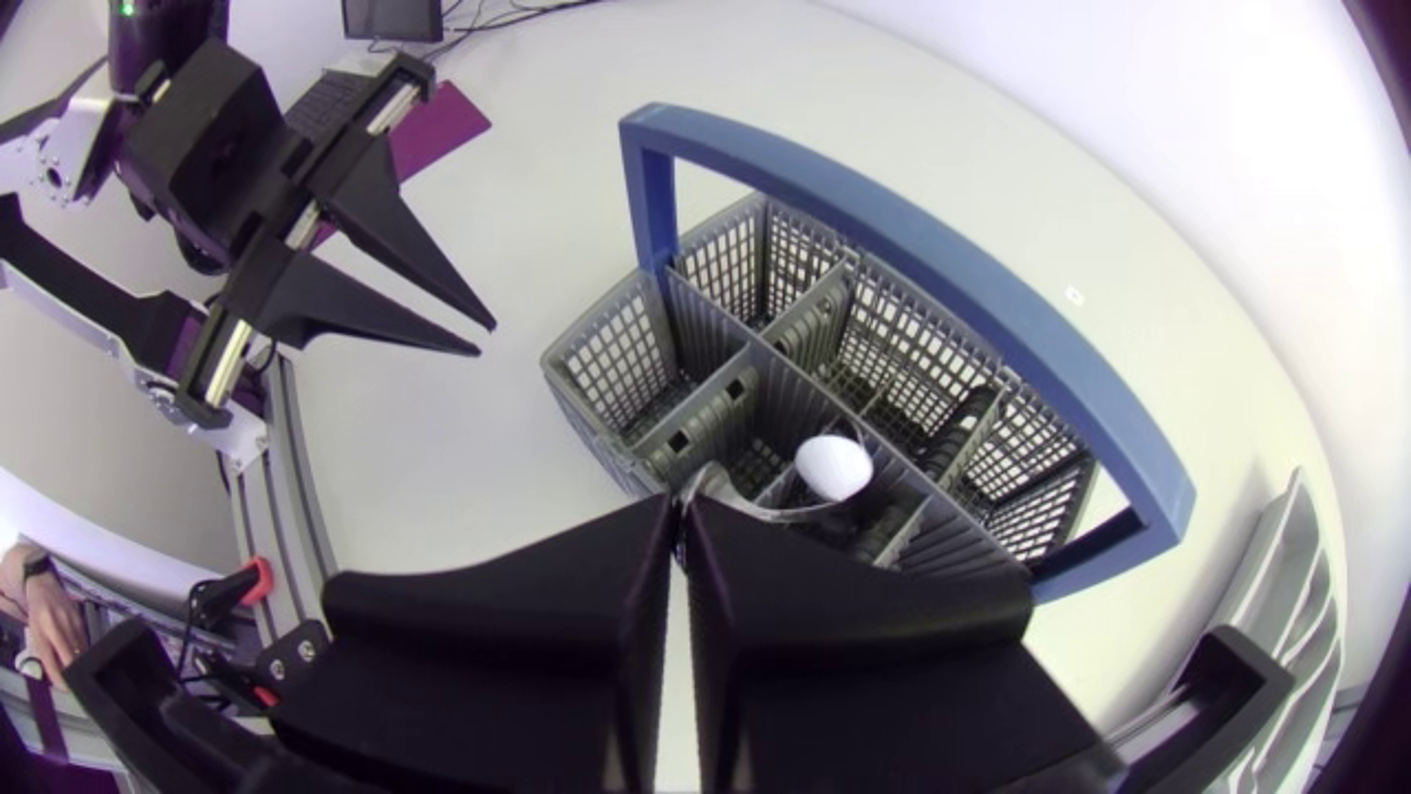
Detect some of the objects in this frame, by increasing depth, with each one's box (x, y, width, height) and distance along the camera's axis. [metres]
- gray cutlery basket: [542, 194, 554, 382]; 0.224 m
- black keyboard: [284, 71, 89, 70]; 0.689 m

